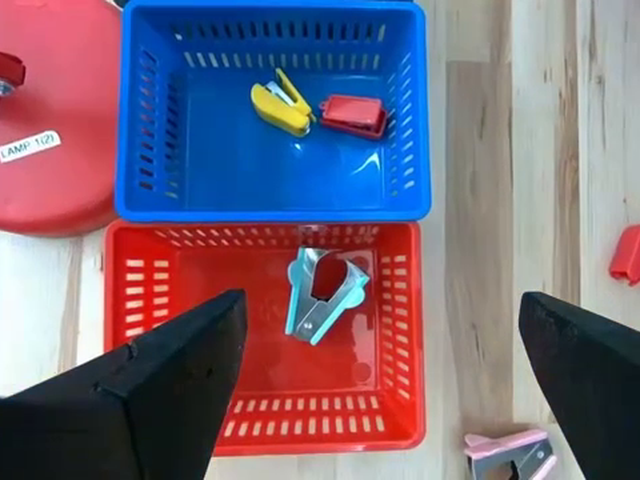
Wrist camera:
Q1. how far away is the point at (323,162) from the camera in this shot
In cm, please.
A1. 28.2 cm

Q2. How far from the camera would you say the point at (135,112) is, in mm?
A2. 228 mm

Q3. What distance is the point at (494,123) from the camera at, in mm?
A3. 284 mm

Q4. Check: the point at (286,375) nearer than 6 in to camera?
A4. no

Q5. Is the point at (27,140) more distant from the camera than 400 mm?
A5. no

